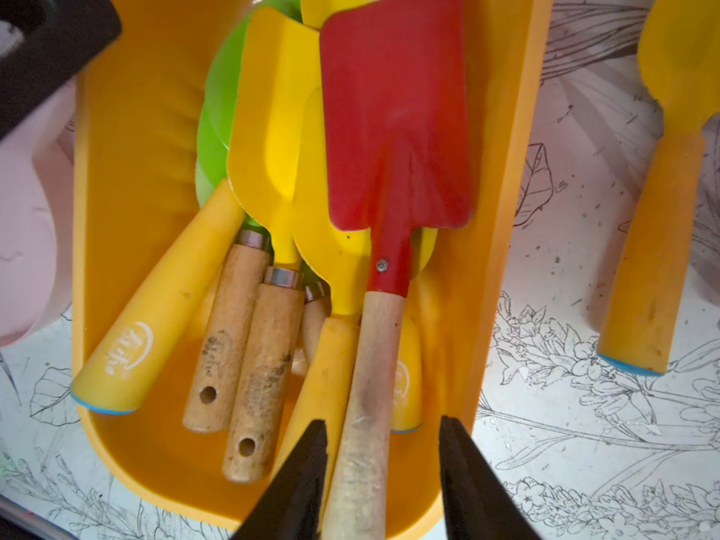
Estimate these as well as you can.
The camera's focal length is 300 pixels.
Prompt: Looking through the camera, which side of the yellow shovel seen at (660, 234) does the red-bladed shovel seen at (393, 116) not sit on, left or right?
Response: right

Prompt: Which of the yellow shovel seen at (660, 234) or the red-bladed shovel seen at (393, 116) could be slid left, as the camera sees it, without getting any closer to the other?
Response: the red-bladed shovel

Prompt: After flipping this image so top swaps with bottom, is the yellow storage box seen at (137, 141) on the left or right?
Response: left

